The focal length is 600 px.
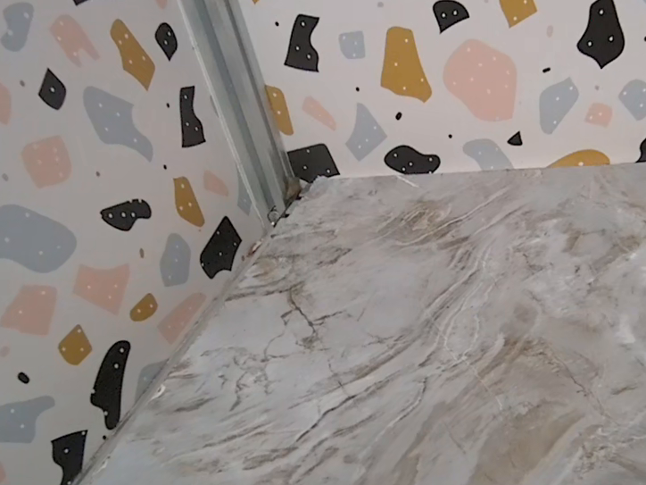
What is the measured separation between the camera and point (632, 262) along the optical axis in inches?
13.10

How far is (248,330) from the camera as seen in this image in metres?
0.38

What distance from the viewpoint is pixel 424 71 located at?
49.7 centimetres

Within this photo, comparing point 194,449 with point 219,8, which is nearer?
point 194,449

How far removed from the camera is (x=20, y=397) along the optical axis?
36.8 cm

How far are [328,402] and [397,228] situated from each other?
168mm

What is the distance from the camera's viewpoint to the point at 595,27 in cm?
43.3

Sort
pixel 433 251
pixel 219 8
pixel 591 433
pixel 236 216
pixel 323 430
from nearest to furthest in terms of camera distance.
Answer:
pixel 591 433
pixel 323 430
pixel 433 251
pixel 219 8
pixel 236 216

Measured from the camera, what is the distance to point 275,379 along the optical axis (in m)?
0.34

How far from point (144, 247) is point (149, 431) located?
160 millimetres

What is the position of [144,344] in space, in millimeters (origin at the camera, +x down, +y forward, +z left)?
(71, 451, 124)

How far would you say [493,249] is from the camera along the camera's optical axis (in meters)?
0.39

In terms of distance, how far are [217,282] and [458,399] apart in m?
0.29

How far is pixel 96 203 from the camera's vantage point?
431 millimetres

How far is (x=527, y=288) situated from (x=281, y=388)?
0.15 meters

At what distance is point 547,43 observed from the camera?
45.0 cm

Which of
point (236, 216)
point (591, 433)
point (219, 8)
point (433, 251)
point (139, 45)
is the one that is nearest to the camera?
point (591, 433)

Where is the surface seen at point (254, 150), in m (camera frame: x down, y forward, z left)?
(-0.068, 0.558, 0.054)

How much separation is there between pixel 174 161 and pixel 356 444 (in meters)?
0.29

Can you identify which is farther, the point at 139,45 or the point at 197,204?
the point at 197,204

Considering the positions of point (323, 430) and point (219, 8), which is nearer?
point (323, 430)

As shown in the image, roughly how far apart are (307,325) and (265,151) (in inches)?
8.67

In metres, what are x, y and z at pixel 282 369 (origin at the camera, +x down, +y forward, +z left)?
(0.069, 0.343, 0.022)
